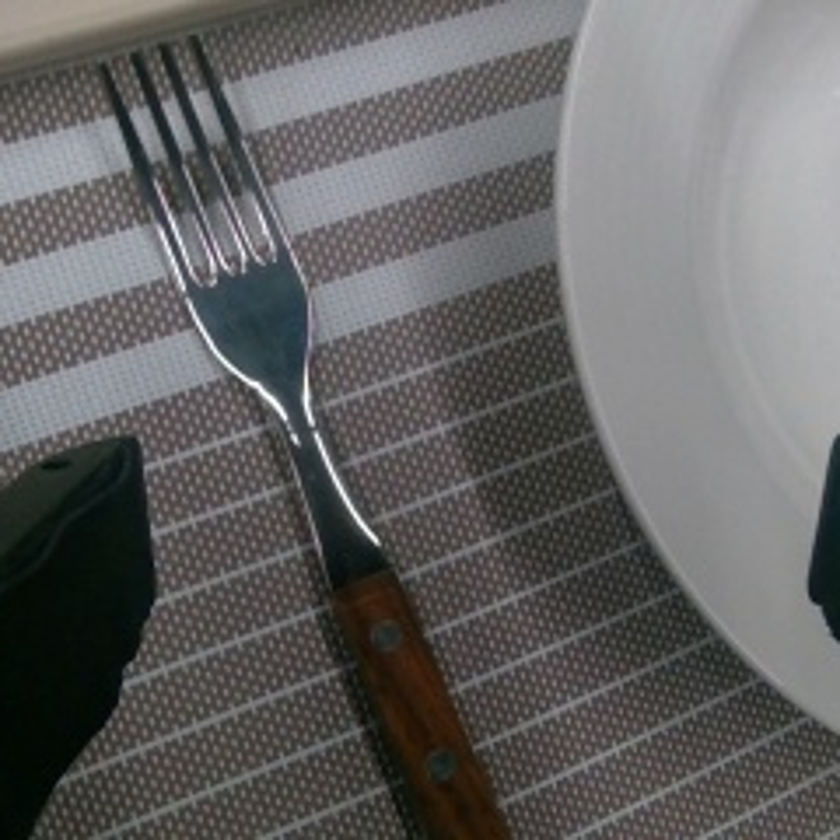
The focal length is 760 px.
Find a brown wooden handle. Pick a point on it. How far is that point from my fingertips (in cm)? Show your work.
Where the fingertips would meet: pixel (475, 464), depth ≈ 11.2 cm
Brown wooden handle: pixel (425, 736), depth ≈ 14.9 cm
Ahead = object depth − fingertip depth = 14.9 − 11.2 = 3.7 cm
Right of the fingertips ≈ -0.7 cm
Down from the fingertips ≈ 5.6 cm
Total distance = √(ahead² + right² + down²) = √(3.7² + (-0.7)² + 5.6²) = 6.7 cm
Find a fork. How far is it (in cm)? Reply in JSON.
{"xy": [222, 236], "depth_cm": 15.4}
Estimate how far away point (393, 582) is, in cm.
15.2
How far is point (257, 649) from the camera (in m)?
0.155
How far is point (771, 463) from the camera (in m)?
0.149
